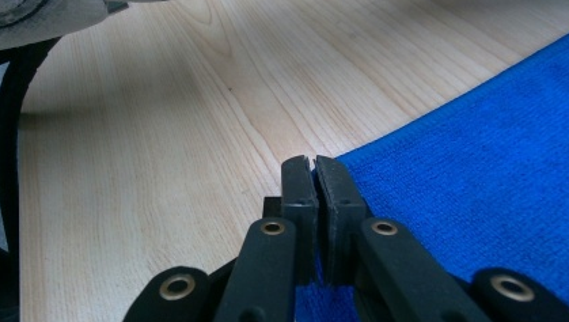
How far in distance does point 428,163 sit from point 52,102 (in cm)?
21.1

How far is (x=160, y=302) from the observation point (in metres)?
0.05

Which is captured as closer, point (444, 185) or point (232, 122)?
point (444, 185)

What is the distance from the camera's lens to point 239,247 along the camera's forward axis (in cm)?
12.0

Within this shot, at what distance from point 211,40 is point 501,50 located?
0.559 feet

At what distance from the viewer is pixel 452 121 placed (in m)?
0.13

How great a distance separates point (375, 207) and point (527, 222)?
1.84 inches

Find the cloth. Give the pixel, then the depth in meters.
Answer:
[486,147], 0.114 meters

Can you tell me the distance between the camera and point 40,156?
0.16 meters

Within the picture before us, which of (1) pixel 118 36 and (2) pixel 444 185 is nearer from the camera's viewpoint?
(2) pixel 444 185

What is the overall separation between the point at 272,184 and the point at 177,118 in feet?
0.22

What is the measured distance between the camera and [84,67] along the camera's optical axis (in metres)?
0.19

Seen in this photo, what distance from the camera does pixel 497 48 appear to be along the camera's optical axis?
0.526 ft

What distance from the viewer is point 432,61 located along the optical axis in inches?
6.32

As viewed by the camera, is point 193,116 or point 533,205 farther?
point 193,116

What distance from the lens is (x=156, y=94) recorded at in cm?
17.2

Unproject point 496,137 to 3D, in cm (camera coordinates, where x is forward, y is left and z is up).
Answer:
(11.7, -8.4, 0.9)

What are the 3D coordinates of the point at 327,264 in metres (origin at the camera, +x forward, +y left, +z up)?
(0.079, -0.012, -0.028)
